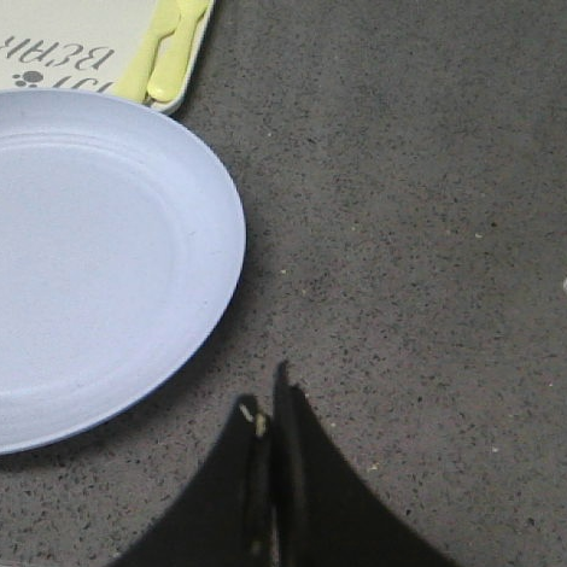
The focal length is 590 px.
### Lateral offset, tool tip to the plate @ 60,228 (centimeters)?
Probably 11.4 cm left.

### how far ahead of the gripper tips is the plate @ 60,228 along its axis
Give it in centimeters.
Estimated 21.8 cm.

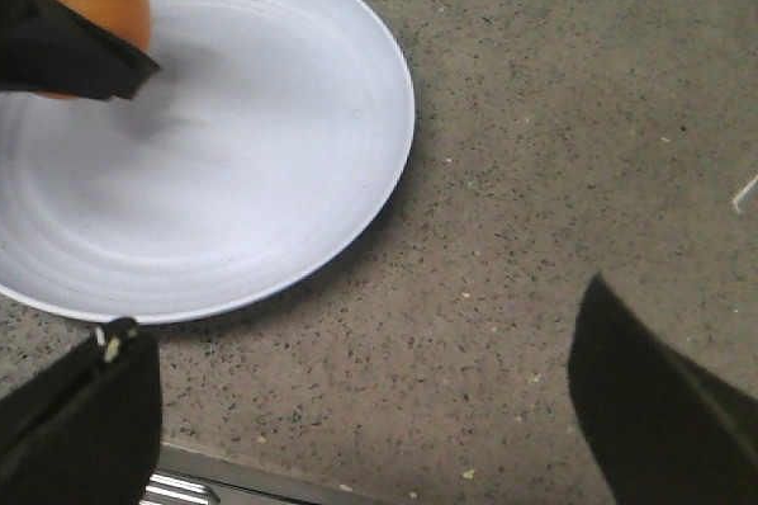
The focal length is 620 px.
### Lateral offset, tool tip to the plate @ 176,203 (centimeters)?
Probably 8.4 cm left.

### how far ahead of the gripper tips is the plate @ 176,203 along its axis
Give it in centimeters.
Estimated 17.0 cm.

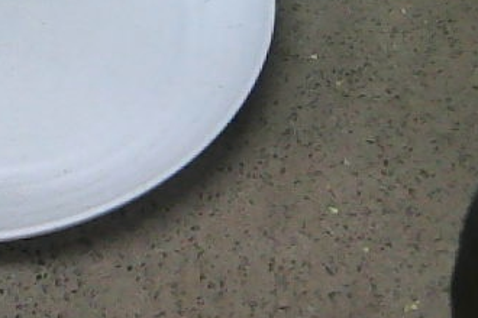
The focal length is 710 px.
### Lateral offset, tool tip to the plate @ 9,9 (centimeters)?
Probably 8.9 cm left.

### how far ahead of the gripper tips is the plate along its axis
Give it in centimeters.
Estimated 21.1 cm.

